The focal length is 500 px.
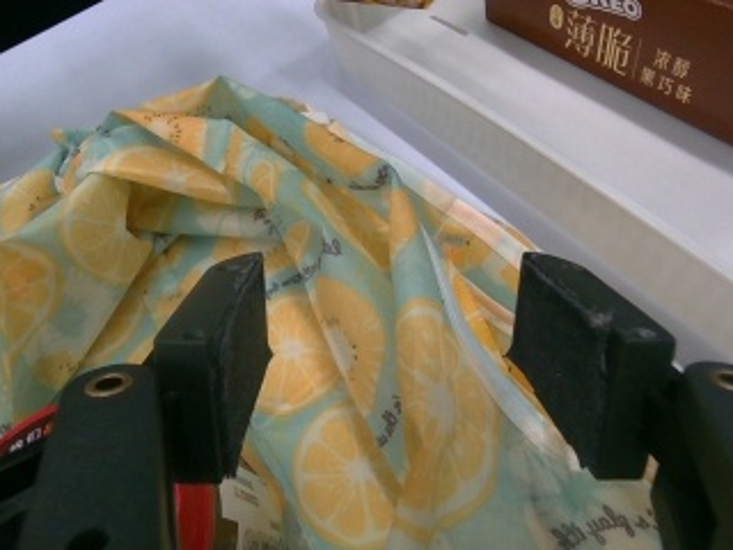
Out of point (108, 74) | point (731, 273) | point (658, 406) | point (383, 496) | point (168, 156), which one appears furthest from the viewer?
point (108, 74)

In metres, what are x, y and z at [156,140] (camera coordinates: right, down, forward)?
(-0.090, -0.058, 0.213)

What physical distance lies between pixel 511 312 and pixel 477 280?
0.64 inches

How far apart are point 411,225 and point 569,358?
6.2 cm

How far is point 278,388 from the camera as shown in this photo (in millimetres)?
194

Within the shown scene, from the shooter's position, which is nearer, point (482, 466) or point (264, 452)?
point (482, 466)

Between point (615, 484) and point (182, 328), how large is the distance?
0.104 metres

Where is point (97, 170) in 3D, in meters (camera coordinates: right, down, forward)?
(-0.110, -0.043, 0.201)

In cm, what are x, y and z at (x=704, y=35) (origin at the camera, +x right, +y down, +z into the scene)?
(12.9, -9.1, 19.0)

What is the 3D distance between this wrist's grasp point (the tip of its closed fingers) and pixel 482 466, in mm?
41

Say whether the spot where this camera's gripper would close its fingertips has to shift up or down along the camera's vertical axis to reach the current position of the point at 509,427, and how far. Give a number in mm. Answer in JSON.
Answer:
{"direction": "down", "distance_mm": 30}

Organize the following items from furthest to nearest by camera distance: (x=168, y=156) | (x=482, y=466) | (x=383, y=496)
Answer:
(x=168, y=156)
(x=383, y=496)
(x=482, y=466)

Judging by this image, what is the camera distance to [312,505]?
0.168 m

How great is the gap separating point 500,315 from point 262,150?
10.9 centimetres

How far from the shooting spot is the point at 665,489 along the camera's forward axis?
6.7 cm

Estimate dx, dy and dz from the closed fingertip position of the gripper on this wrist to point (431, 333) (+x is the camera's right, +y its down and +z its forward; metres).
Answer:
(0.007, 0.005, 0.003)

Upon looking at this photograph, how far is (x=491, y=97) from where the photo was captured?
0.258 meters

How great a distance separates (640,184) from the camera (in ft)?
0.685

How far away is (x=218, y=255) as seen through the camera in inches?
9.42

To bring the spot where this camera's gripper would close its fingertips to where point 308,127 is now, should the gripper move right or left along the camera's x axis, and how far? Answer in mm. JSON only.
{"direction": "left", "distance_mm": 28}

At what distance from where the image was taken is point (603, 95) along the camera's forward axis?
0.793ft

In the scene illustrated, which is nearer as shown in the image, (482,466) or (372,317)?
(482,466)

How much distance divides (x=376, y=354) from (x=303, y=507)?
6.7 centimetres

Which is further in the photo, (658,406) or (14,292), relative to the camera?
(14,292)

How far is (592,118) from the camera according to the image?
235 millimetres

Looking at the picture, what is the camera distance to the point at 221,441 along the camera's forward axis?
0.244ft

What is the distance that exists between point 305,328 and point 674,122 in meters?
0.187
